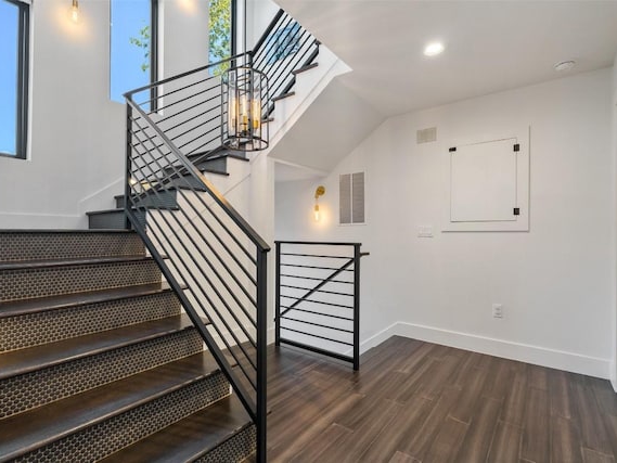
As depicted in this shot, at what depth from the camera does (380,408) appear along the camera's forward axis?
7.39 ft

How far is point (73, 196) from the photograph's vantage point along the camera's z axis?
314 centimetres

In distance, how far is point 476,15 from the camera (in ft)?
6.98

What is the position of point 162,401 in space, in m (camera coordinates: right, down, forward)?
(-0.69, 0.80, 1.49)

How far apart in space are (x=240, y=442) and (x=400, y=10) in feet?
8.85

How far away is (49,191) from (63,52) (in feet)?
4.48

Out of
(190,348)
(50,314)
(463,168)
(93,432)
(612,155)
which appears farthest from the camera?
(463,168)

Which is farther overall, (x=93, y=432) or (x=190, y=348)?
(x=190, y=348)

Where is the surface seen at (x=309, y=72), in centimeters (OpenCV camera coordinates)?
(1, -154, 308)

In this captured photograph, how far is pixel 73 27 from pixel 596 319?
5.65m

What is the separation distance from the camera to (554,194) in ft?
10.0

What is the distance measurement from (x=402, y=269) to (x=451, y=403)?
1775 mm

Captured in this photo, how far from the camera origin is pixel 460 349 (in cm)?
346

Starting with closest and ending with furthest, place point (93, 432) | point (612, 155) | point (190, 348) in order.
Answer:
point (93, 432)
point (190, 348)
point (612, 155)

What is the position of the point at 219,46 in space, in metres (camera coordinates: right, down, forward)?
(-1.33, -2.77, 4.72)

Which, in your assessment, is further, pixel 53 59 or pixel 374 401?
pixel 53 59

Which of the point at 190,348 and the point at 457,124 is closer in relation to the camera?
the point at 190,348

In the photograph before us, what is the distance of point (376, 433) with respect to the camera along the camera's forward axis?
1.98m

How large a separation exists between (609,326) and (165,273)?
3.69m

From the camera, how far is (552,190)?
3061mm

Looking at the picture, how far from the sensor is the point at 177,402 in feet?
5.13

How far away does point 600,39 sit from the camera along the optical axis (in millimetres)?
2403

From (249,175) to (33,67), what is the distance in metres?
2.17
